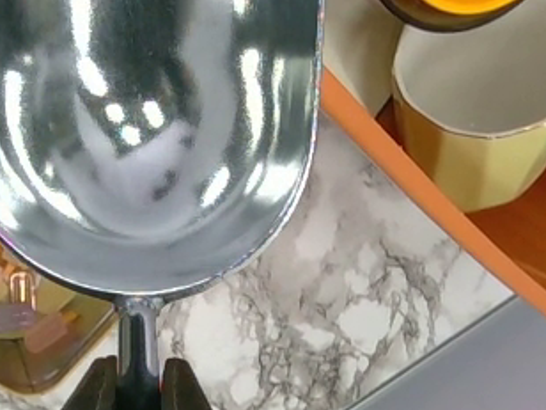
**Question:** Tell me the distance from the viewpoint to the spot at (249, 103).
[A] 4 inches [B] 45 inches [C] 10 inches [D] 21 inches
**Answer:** A

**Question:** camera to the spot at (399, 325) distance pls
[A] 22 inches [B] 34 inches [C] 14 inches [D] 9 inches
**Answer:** A

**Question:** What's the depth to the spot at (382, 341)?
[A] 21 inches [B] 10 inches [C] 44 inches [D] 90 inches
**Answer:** A

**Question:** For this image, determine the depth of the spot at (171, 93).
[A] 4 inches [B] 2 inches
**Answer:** A

